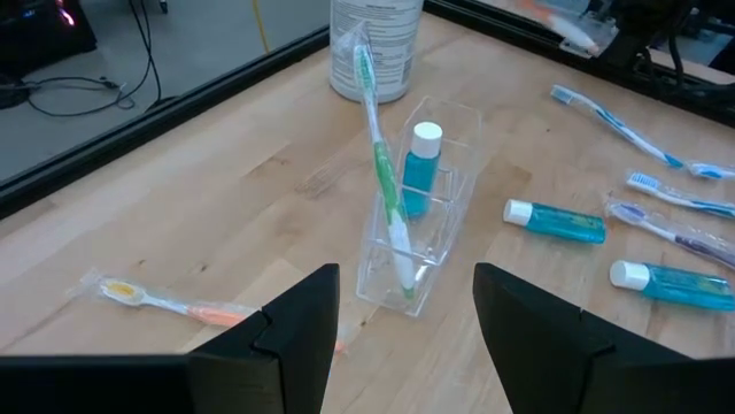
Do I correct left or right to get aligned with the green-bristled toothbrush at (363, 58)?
Left.

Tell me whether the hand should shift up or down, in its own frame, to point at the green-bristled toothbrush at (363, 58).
Up.

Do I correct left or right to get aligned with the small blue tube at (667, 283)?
Right.

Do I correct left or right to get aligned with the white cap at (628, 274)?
Right.

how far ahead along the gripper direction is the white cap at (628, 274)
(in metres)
~0.182 metres.

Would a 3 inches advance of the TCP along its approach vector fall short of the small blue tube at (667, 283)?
Yes.

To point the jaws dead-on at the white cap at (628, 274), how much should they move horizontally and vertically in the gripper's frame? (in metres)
Right 0.210 metres and down 0.103 metres.

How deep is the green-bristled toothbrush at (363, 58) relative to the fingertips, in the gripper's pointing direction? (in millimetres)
~163 millimetres.

